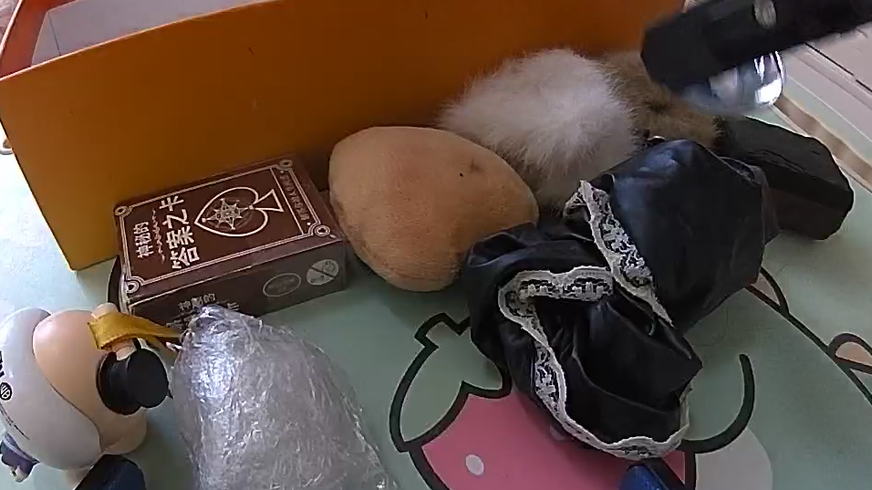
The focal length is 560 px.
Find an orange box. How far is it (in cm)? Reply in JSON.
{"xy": [156, 64], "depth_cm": 12.0}
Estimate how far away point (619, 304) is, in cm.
10.8
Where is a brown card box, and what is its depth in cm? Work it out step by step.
Position in the image: (253, 241)
Opposite edges: (121, 278), (333, 218)
Apparent span = √((333 - 121)² + (278 - 218)²) = 220 px
Physical span ≈ 5.5 cm
Depth = focal length × physical span / apparent span = 560 × 5.5 / 220 = 14.0 cm
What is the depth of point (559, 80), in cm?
14.6
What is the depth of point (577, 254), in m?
0.11
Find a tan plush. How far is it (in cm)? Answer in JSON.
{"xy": [415, 195], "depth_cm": 12.9}
